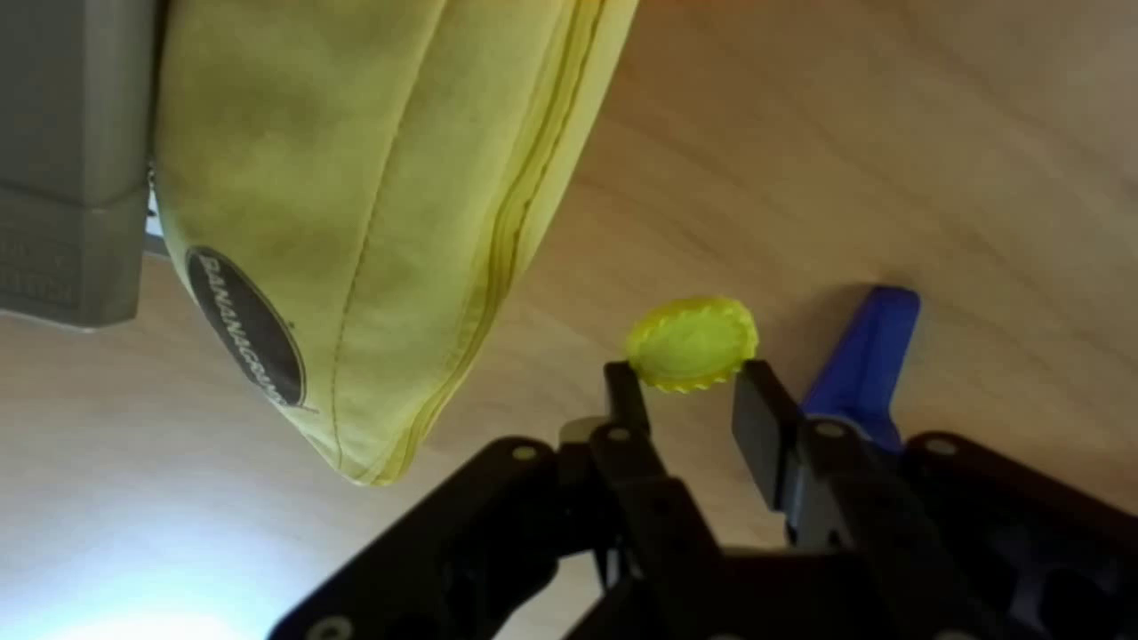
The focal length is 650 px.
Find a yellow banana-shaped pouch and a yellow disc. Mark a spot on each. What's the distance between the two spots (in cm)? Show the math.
Yellow banana-shaped pouch: at (382, 204), depth ~ 13.9 cm
Yellow disc: at (694, 343), depth ~ 15.9 cm
Difference across the image ~ 7.6 cm
Depth difference = 15.9 - 13.9 = 2.0 cm
Distance = sqrt(difference across the image**2 + depth difference**2) = sqrt(7.6**2 + 2.0**2) = 7.9 cm
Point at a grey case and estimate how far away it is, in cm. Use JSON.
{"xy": [70, 160], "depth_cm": 12.4}
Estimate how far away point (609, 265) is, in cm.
20.6
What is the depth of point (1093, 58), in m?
0.173
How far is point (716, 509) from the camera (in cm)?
28.2
